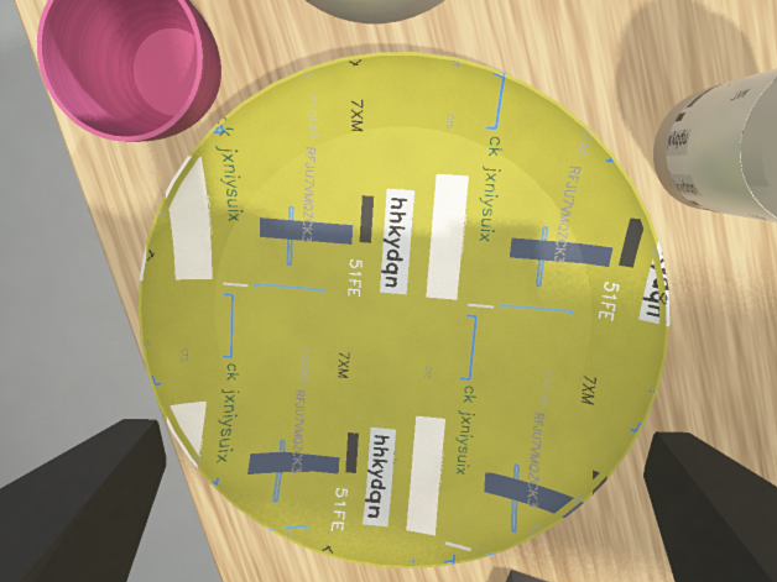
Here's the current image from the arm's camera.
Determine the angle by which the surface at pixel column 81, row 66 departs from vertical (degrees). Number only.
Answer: 11
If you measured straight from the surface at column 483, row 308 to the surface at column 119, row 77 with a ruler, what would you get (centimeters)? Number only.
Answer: 16.8
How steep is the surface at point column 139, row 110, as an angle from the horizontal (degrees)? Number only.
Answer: 66
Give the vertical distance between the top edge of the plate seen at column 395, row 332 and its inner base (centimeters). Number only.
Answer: 1.7
